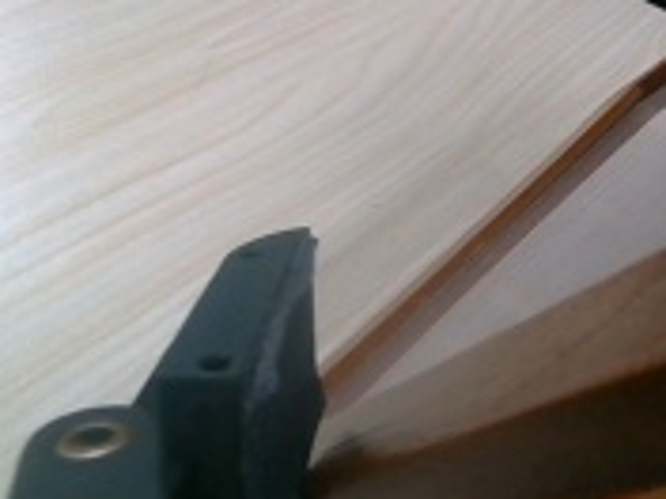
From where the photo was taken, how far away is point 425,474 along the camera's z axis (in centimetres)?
7.9

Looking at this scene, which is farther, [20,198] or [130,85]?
[130,85]

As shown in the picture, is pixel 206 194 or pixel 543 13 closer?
pixel 206 194

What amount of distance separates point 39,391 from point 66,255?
57 millimetres

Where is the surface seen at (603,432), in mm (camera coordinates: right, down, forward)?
(20, 14, 60)

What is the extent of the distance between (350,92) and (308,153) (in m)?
0.06

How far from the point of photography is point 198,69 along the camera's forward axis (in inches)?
15.38

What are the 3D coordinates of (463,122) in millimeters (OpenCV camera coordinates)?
(64, -61, 394)

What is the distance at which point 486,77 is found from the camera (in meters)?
0.43

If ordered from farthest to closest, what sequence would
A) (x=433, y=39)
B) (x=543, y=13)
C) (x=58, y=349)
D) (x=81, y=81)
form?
(x=543, y=13), (x=433, y=39), (x=81, y=81), (x=58, y=349)

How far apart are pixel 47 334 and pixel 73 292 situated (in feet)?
0.06

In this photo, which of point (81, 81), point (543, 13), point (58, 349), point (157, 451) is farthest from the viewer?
point (543, 13)

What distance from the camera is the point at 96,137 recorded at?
34.1 centimetres

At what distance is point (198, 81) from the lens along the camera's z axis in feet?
1.26

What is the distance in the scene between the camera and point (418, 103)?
401mm

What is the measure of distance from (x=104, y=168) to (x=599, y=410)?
29.3 centimetres

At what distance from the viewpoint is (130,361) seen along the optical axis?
263 millimetres

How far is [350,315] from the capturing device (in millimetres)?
291

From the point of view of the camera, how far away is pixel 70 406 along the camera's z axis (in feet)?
0.81

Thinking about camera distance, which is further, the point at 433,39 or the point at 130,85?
the point at 433,39

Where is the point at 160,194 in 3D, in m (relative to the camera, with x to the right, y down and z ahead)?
(-0.065, -0.021, 0.322)

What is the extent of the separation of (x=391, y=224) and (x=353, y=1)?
0.623ft

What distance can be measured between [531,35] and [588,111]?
0.252 feet
